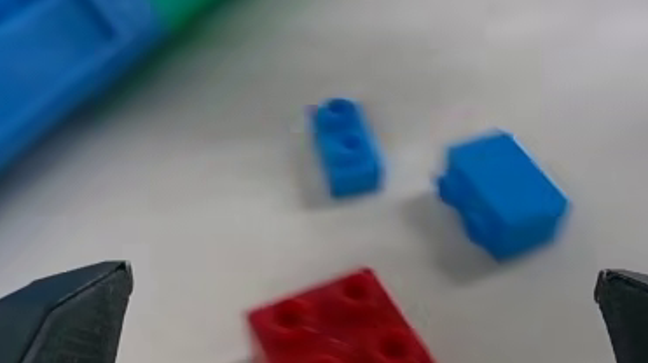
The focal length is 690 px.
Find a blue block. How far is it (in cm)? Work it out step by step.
Pixel: (510, 205)
Opposite edges: (455, 146), (540, 243)
Size in pixels = sqrt((540 - 455)**2 + (243 - 146)**2) = 129 px
True size ~ 3.6 cm
Distance = focal length * true size / size in pixels = 690 * 3.6 / 129 = 19.3 cm
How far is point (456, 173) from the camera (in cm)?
19.1
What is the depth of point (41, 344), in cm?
7.1
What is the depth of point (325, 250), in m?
0.186
